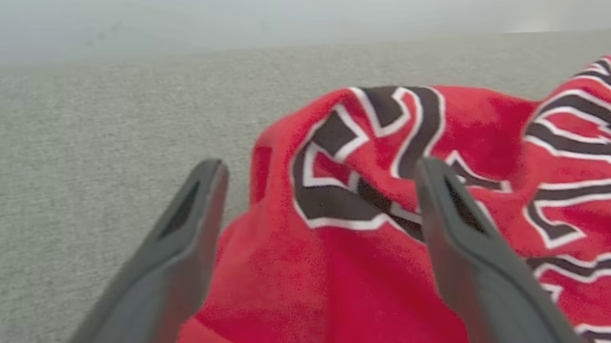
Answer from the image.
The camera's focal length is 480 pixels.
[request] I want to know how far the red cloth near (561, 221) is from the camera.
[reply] In this image, the depth of the red cloth near (561, 221) is roughly 157 millimeters.
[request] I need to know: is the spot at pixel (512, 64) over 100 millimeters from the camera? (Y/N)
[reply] Y
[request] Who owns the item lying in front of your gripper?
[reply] I can't tell who owns it from this photo.
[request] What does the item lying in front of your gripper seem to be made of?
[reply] It seems to be made of soft fabric.
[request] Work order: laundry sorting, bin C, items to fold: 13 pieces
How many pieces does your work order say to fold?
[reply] The work order says to fold 13 pieces.
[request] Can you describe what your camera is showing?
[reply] A crumpled red cloth with bold black and white markings lies on a speckled grey surface, with my two dark gripper fingers in the foreground and a pale strip along the top.
